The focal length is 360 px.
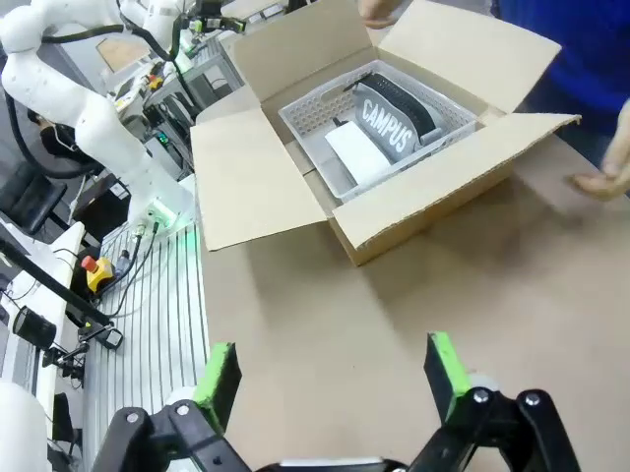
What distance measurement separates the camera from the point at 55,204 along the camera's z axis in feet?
6.405

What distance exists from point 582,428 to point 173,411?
0.341 meters

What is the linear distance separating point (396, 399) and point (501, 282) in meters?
0.170

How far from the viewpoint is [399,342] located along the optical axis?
0.365 m

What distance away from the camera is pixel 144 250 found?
0.917m

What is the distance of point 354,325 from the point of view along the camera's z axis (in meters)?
0.397

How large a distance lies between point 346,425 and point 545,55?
484 millimetres

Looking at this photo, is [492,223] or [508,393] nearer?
[508,393]

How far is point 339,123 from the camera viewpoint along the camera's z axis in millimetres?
634

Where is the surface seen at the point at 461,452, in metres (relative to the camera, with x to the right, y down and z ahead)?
(0.037, 0.053, 0.075)

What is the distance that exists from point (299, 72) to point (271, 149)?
0.680 feet

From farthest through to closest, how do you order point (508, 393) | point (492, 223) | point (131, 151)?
point (131, 151)
point (492, 223)
point (508, 393)

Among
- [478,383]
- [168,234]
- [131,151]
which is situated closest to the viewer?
[478,383]

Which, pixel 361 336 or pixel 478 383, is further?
pixel 361 336

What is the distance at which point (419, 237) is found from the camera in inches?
17.08

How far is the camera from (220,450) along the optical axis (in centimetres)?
8.2

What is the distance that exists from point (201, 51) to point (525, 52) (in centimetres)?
236.6

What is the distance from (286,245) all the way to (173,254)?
0.467 meters

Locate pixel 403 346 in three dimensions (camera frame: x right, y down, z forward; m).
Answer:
(0.093, 0.109, 0.360)

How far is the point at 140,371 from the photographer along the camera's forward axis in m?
0.663

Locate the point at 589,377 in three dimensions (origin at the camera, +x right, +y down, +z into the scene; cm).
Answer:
(26.4, 12.9, 25.4)

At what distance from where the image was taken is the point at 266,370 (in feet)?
1.337

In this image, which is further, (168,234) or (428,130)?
(168,234)
